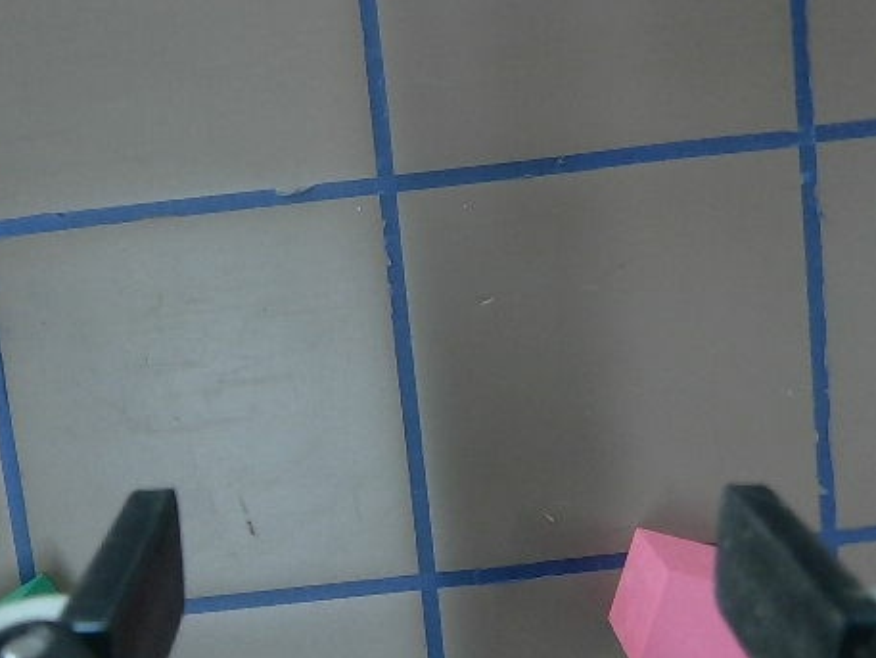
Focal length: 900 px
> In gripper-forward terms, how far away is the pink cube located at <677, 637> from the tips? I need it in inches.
11.0
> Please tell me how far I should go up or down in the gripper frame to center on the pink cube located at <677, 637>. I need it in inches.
8.1 down
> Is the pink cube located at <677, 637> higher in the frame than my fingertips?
no
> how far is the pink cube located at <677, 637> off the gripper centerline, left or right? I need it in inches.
5.4 to the right
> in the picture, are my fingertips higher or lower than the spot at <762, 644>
higher
